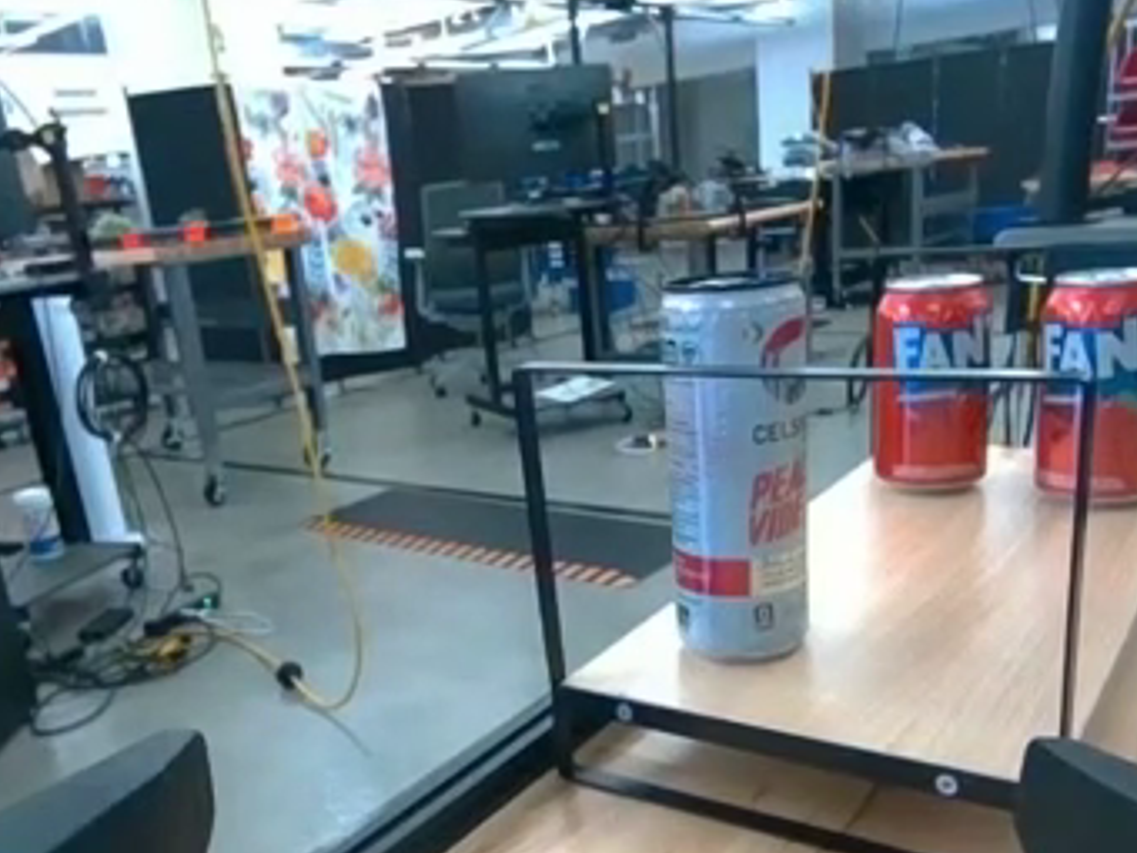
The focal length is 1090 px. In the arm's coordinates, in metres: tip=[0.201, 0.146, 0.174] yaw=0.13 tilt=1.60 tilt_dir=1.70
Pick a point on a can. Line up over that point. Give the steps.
Can: pixel (730, 316)
Where the gripper would land: below the picture
Offset right in the picture ~ 0.069 m
Offset up in the picture ~ 0.327 m
Picture right, in the arm's axes = (cos(yaw), sin(yaw)) = (cos(0.13), sin(0.13)) = (0.992, 0.130)
Picture up, in the arm's axes = (-sin(yaw), cos(yaw)) = (-0.130, 0.992)
Move = offset right * picture right + offset up * picture up = 0.069 * (0.992, 0.130) + 0.327 * (-0.130, 0.992) = (0.026, 0.333) m
Goal = tip + move = (0.201, 0.146) + (0.026, 0.333) = (0.227, 0.479) m
Distance to move = sqrt(0.026**2 + 0.333**2) = 0.334 m
Already lined up (within 0.02 m)? 0.334 >= 0.02, so no
